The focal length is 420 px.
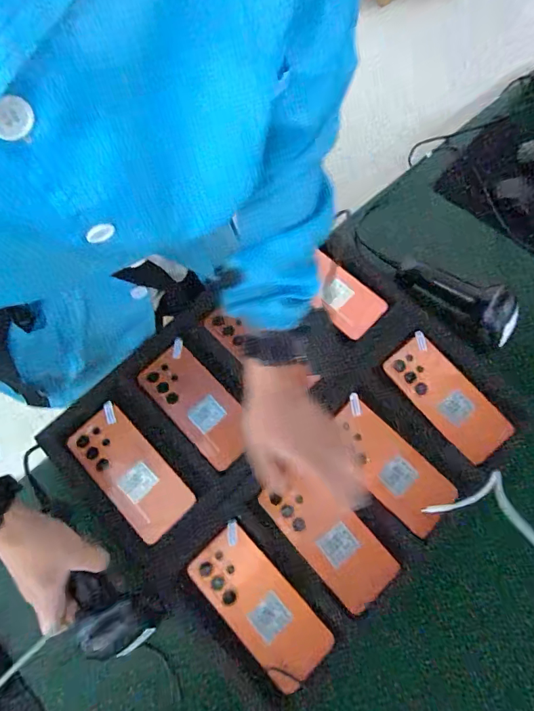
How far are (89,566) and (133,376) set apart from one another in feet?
0.760

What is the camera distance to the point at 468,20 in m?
1.882

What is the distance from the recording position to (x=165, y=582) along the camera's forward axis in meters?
0.479

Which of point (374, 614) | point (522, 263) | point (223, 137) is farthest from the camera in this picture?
point (522, 263)

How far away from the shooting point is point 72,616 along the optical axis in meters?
0.418

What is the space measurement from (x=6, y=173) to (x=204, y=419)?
38.2 centimetres

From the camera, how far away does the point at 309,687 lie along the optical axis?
446mm

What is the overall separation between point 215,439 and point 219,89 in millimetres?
400

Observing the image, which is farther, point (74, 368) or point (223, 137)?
point (74, 368)

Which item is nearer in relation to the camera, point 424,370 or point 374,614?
point 374,614

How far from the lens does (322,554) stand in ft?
1.617

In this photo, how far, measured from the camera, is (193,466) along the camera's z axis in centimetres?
52.8

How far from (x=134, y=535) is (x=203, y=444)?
0.434 ft

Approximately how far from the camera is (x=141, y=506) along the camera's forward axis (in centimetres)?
51.1

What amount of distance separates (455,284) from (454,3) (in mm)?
2039

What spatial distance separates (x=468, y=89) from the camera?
1.957 meters

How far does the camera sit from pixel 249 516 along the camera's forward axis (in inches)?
19.95

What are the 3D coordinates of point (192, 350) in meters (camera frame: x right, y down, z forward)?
(-0.102, -0.007, 0.574)

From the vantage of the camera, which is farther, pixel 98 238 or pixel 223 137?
pixel 98 238

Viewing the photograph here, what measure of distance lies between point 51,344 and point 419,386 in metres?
0.454

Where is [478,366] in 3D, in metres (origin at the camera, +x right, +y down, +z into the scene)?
(0.280, 0.015, 0.558)

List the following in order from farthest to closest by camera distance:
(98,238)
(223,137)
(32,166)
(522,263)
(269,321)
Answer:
(522,263), (269,321), (98,238), (223,137), (32,166)

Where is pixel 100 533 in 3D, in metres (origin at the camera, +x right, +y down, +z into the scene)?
(-0.195, 0.210, 0.495)
